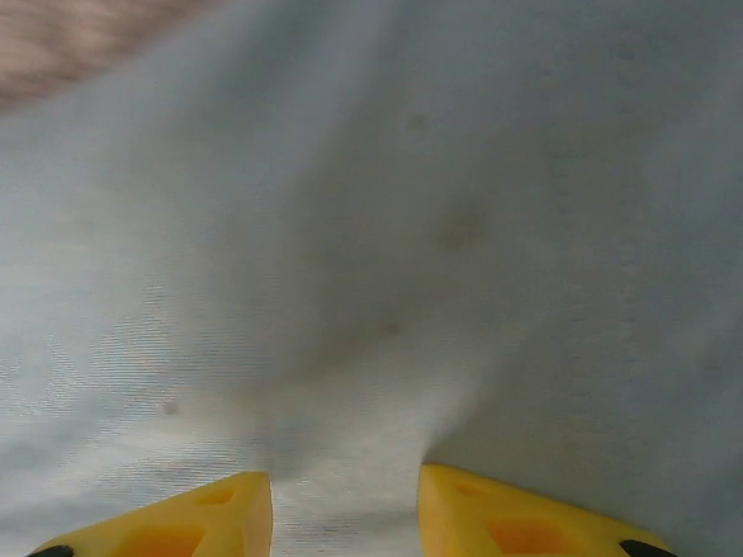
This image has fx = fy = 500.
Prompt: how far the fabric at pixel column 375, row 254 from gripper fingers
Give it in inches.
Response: 1.8 in

